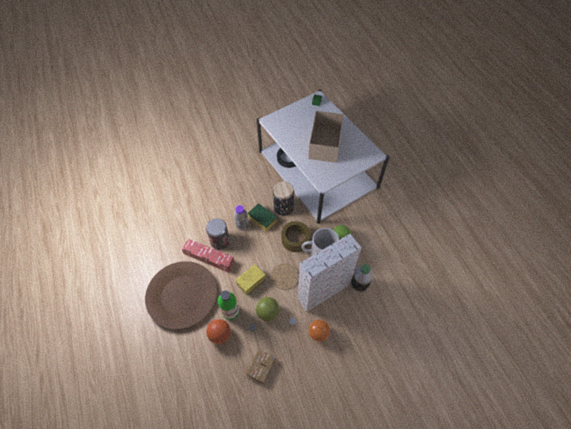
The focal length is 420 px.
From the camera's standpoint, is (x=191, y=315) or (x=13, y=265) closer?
(x=191, y=315)

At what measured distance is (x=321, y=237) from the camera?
5.018ft

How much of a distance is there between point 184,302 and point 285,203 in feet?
1.632

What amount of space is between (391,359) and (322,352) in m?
0.221

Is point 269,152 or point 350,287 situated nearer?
point 350,287

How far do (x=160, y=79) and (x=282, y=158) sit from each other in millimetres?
774

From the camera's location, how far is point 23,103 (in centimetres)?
195.6

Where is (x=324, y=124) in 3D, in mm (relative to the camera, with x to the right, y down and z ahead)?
(148, -341, 1598)

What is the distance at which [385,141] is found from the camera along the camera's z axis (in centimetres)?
182.7

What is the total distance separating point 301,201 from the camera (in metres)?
1.661

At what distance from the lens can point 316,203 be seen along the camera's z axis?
1646 mm

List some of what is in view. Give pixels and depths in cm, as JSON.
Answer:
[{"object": "can", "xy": [218, 234], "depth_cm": 145.9}, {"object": "bottle", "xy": [228, 305], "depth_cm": 131.4}, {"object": "sponge", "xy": [262, 217], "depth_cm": 158.6}]

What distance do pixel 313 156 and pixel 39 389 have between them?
1.159m

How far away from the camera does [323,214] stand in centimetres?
161.8

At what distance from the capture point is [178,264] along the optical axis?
1500mm

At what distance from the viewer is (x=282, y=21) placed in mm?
2288

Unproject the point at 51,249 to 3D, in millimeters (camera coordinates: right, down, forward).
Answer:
(-862, 130, 1551)

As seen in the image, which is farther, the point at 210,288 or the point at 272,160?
the point at 272,160
